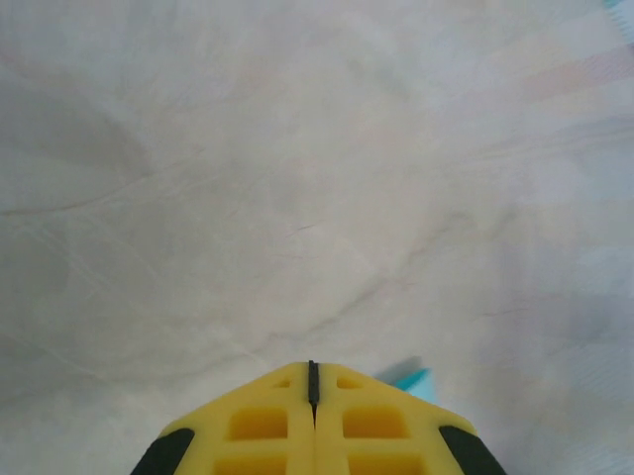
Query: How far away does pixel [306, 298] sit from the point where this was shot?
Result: Looks like 5.8in.
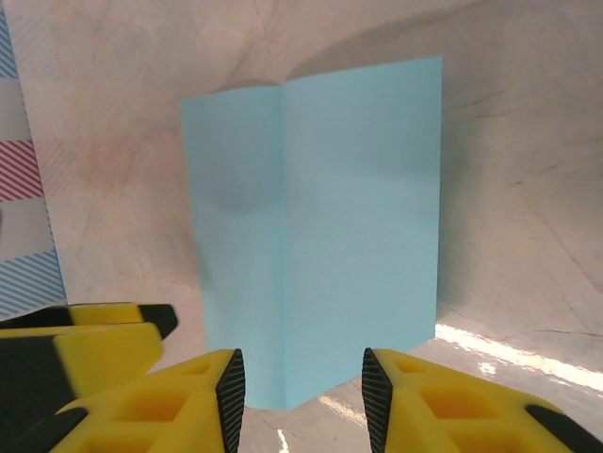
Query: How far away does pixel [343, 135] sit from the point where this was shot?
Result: Looks like 6.5in.
